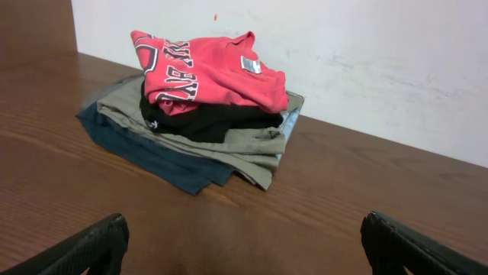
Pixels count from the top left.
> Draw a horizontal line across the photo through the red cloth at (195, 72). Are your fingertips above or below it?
In the photo, the fingertips are below the red cloth at (195, 72).
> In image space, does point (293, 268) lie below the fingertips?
Yes.
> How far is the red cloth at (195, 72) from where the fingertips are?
Close to 0.300 m.
